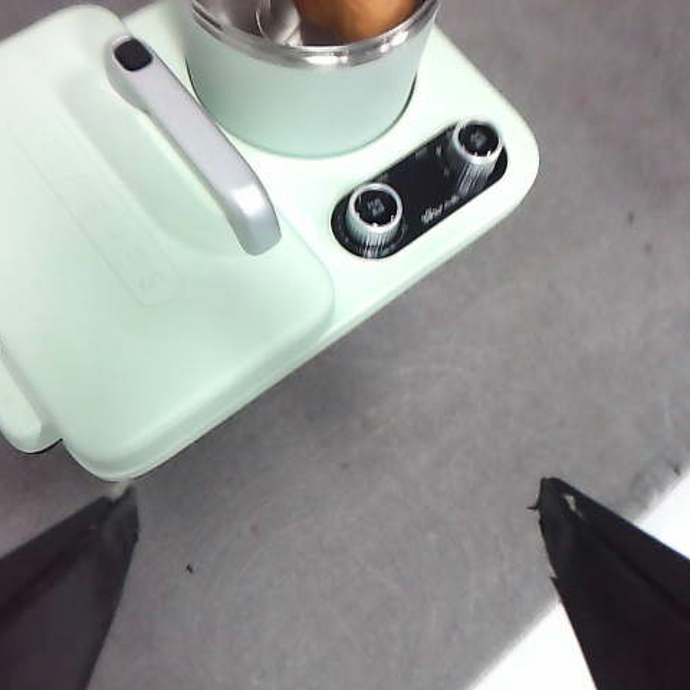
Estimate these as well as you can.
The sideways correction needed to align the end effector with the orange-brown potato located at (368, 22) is 1.5 centimetres to the right.
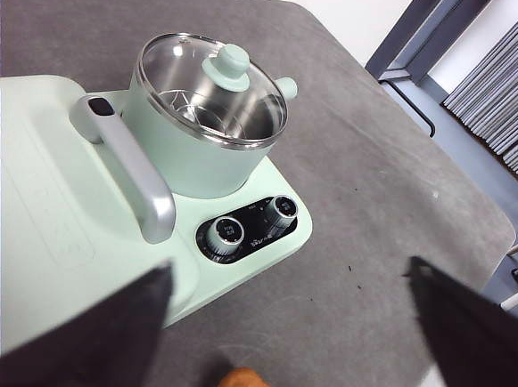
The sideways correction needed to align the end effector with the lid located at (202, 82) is 9.2 centimetres to the left.
